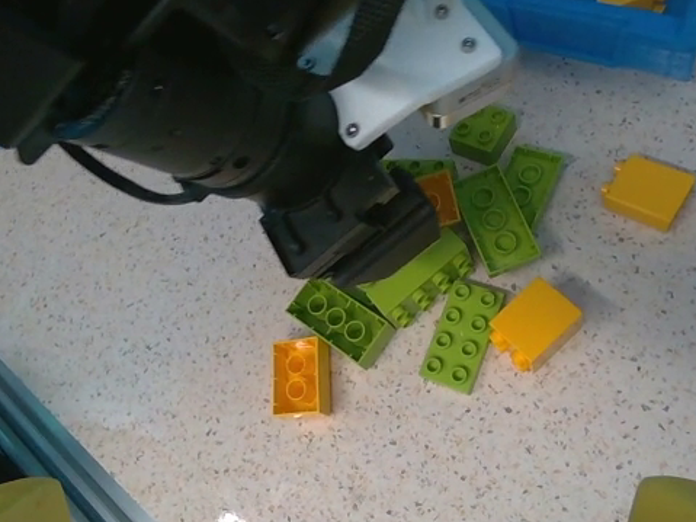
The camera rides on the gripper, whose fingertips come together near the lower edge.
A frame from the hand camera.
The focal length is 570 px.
Query: The orange lego at [300, 361]: left or right of the hand?
[A] left
[B] right
Result: [A] left
Query: how much further does the gripper need to advance to be level with the orange lego at [300, 361]
[A] 23.9 cm
[B] 45.0 cm
[C] 84.5 cm
[D] 12.7 cm
Result: [A] 23.9 cm
Query: What's the along-axis gap between the gripper tips and the lime green lego at [339, 319]?
[A] 16.5 cm
[B] 10.7 cm
[C] 25.3 cm
[D] 7.0 cm
Result: [C] 25.3 cm
